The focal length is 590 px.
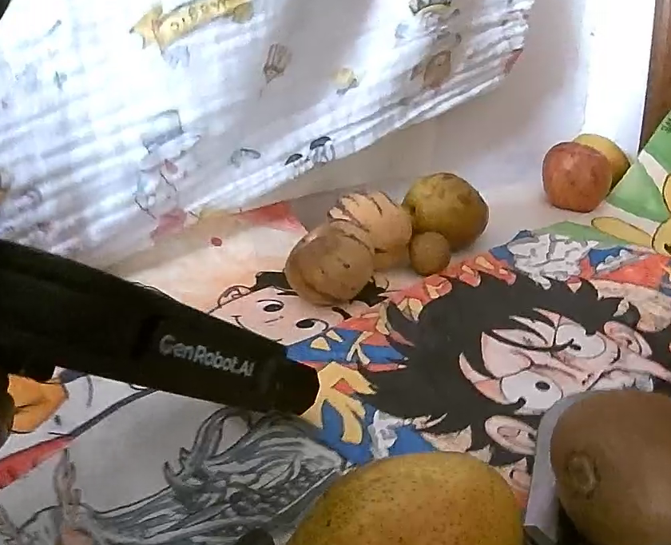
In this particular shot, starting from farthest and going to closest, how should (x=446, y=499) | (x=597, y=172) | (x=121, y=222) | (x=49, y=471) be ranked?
(x=597, y=172) → (x=121, y=222) → (x=49, y=471) → (x=446, y=499)

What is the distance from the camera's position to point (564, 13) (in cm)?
51.0

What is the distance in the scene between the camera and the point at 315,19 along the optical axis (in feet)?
1.161

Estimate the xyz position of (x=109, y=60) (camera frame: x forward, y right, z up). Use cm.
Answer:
(27.8, -11.5, 11.2)

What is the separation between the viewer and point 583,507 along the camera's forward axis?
0.513ft

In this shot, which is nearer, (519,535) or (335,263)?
(519,535)

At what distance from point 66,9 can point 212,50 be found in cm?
8.4

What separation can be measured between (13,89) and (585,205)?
43.4cm

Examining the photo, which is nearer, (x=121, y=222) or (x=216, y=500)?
(x=216, y=500)

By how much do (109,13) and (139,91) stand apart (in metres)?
0.046

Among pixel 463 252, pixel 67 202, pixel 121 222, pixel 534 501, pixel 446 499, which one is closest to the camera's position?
pixel 446 499

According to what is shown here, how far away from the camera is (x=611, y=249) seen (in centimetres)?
36.9

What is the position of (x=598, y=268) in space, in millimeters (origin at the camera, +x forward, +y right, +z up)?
(364, 170, 8)

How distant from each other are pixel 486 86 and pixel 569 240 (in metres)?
0.145

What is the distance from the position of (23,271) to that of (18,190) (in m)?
0.202

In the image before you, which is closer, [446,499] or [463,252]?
[446,499]

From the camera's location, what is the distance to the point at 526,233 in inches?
16.54

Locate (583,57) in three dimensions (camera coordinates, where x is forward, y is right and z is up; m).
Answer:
(0.543, 0.240, 0.229)

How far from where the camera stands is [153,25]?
28.4cm

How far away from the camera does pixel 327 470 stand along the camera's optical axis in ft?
0.685

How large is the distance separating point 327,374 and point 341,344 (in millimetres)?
29

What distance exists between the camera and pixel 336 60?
1.230 feet

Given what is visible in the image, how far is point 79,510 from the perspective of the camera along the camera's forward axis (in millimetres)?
189
